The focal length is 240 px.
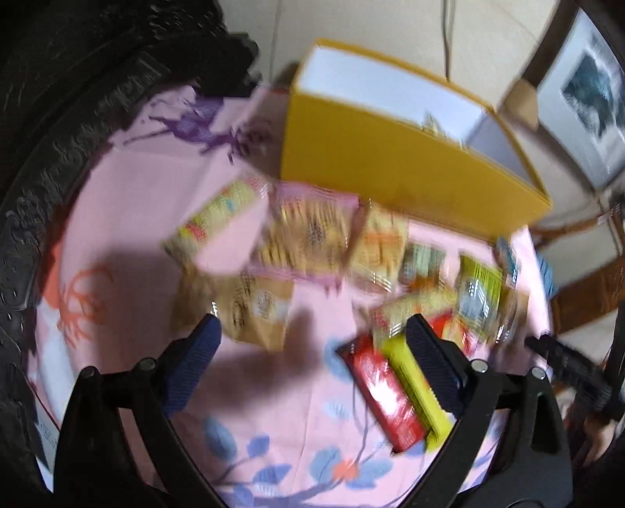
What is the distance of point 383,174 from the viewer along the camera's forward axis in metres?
0.204

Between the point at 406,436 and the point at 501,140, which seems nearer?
the point at 406,436

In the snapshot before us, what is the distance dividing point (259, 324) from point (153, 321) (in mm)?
101

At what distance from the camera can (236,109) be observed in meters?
0.314

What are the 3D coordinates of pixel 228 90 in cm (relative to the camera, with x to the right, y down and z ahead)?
(-13.7, -26.2, 31.6)

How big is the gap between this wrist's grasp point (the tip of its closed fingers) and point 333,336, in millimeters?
78

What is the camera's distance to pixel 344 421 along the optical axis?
0.162 meters

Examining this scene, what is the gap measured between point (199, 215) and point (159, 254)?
0.057 metres

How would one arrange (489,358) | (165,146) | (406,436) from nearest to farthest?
(406,436)
(489,358)
(165,146)

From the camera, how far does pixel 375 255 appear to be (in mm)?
205

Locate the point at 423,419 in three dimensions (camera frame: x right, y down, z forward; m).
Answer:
(0.098, 0.149, 0.154)

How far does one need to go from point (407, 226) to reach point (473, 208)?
3.46 inches

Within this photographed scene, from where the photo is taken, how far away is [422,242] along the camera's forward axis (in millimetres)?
243

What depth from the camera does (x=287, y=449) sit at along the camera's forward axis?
0.143 m

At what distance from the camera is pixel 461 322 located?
0.674 ft

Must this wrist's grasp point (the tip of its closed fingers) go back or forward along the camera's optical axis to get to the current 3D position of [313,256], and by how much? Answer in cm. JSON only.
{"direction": "forward", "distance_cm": 6.7}

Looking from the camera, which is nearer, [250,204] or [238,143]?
[250,204]

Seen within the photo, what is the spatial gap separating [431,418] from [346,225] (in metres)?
0.194

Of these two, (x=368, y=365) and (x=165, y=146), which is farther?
(x=165, y=146)

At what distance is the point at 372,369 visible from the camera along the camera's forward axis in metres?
0.174

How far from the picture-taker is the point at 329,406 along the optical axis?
6.56 inches

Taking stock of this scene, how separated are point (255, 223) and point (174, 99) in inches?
11.50

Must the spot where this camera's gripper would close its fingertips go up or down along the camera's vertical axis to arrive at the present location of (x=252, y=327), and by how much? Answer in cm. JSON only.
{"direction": "down", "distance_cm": 2.1}

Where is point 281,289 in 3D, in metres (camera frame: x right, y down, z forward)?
(-0.023, 0.030, 0.177)

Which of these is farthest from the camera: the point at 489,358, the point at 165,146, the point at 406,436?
the point at 165,146

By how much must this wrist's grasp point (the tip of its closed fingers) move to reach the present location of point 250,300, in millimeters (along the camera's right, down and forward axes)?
(-43, 1, 31)

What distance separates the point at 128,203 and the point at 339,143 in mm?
236
